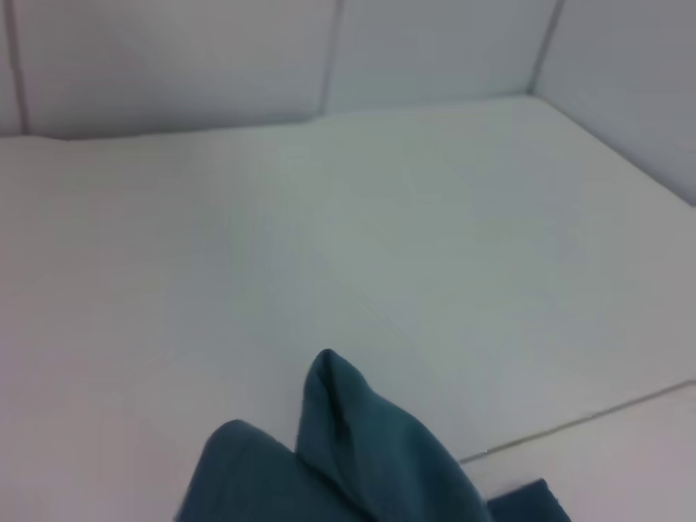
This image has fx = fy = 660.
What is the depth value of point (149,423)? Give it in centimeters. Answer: 52.4 centimeters
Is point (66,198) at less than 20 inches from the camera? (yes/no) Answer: no
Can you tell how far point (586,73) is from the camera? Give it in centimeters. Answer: 101.3 centimeters
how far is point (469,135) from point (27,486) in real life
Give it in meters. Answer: 0.753 meters
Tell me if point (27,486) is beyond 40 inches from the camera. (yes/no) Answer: no
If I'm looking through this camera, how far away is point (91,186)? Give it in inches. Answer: 30.2 inches
